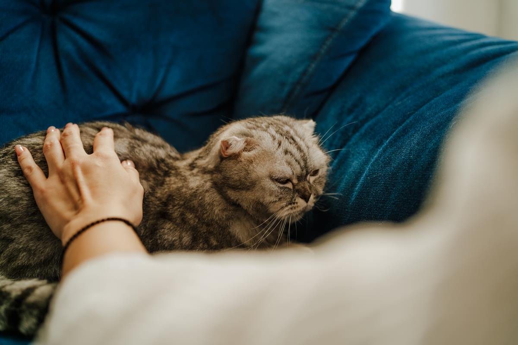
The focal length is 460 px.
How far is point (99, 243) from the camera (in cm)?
37.2
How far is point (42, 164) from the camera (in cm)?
55.4
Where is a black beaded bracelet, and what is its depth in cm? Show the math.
Location: (91, 225)
Opposite edges: (63, 246), (127, 220)
Apparent span = √((127 − 63)² + (246 − 220)²) = 69 px
True span ≈ 6.0 cm
Distance from the camera = focal length × true span / apparent span = 460 × 6.0 / 69 = 40.0 cm
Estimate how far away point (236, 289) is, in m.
0.29
